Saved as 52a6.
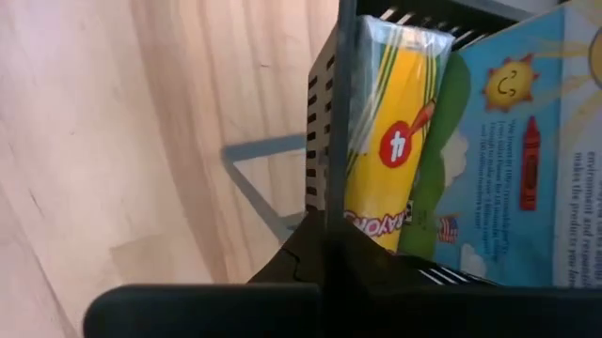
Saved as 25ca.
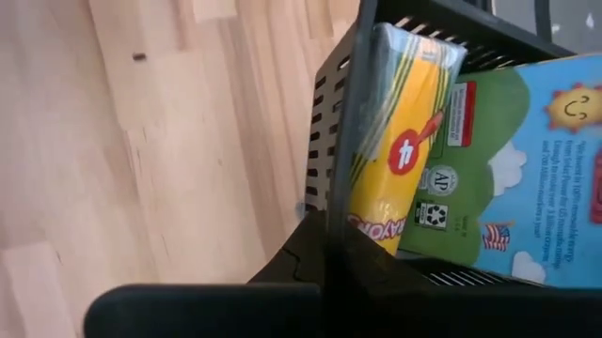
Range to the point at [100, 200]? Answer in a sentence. The camera is 301 millimetres from the point at [100, 200].
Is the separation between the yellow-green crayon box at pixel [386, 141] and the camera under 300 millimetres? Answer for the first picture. Yes.
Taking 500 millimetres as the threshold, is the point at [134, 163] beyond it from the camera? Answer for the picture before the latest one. No.
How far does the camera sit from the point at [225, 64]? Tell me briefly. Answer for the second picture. About 309 millimetres.
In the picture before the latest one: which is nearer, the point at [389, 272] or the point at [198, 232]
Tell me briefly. The point at [389, 272], I think.
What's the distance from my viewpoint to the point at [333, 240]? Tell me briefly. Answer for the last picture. Close to 84 millimetres.
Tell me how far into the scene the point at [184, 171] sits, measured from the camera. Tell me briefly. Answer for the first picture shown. 267 millimetres.
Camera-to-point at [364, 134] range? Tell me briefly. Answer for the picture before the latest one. 115 millimetres or so.
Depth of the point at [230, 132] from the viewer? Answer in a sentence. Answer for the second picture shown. The camera is 315 millimetres from the point at [230, 132].
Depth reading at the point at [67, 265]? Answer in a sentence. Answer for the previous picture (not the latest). The camera is 248 millimetres from the point at [67, 265].
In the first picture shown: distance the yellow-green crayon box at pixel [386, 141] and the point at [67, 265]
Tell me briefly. Estimated: 273 millimetres.
